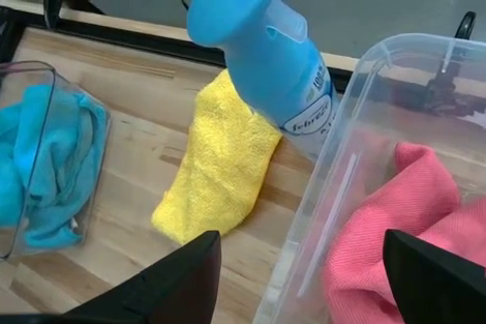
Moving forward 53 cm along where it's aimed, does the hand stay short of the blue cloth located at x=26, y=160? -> No
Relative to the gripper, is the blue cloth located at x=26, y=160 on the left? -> Yes
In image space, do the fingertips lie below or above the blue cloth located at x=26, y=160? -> Below
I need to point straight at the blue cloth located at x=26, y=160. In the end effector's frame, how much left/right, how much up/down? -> 30.9 cm to the left; 5.4 cm down
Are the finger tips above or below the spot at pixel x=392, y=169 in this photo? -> Below
